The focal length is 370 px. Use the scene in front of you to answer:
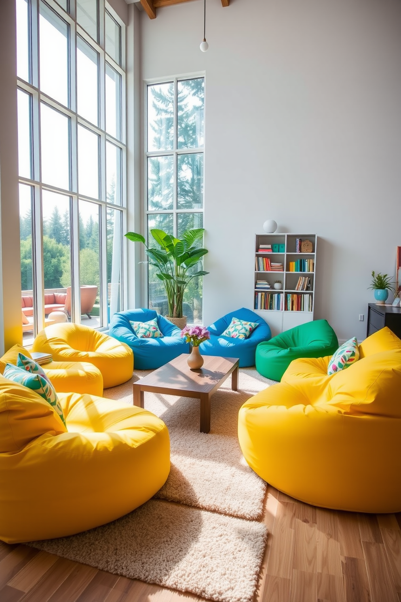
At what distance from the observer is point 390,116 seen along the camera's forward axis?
5430 millimetres

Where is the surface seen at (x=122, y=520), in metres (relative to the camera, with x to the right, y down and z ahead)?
(-0.42, 1.19, 2.03)

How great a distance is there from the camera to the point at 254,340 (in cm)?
502

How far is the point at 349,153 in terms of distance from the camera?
5.61 m

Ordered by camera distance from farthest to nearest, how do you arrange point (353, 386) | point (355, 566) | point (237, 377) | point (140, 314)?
point (140, 314)
point (237, 377)
point (353, 386)
point (355, 566)

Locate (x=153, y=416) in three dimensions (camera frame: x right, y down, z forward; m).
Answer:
(-0.31, 0.76, 2.47)

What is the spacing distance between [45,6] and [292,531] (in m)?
5.95

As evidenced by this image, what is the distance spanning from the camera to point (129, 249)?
264 inches

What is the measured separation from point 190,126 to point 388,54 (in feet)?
10.3

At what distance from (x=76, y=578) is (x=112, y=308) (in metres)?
4.82

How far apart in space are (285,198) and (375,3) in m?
2.96

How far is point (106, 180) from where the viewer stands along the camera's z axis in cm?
599

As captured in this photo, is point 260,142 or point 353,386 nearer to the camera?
point 353,386

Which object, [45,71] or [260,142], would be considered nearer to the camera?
[45,71]

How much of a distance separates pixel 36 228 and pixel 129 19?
4.42 meters

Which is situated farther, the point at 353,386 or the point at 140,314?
the point at 140,314

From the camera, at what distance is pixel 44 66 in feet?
14.8

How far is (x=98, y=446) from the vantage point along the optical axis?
1943 mm

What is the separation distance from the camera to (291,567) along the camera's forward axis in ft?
5.71

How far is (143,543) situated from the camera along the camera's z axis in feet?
6.09

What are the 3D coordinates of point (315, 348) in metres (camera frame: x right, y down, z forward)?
(1.34, 0.55, 4.34)

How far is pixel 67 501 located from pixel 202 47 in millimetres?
5267

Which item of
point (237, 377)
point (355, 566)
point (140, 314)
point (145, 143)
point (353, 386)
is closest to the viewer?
point (355, 566)
